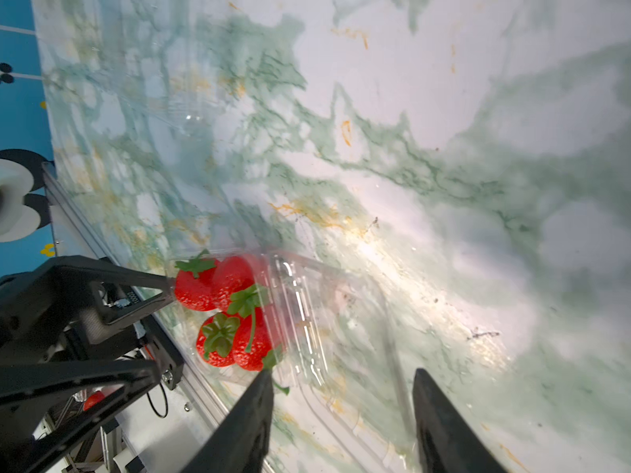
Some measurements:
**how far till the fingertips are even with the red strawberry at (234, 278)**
85 millimeters

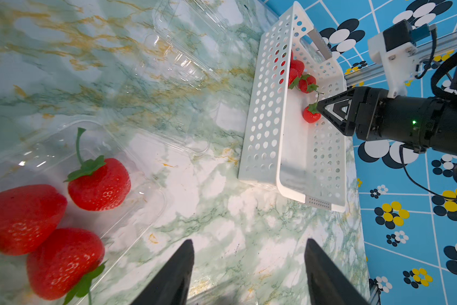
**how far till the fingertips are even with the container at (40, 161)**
60 millimeters

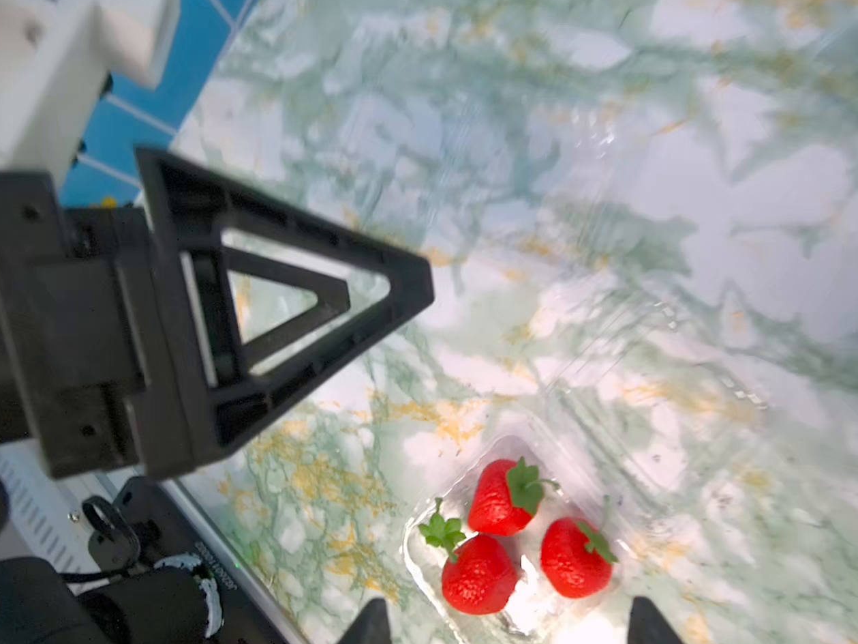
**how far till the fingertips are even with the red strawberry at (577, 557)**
107 millimeters

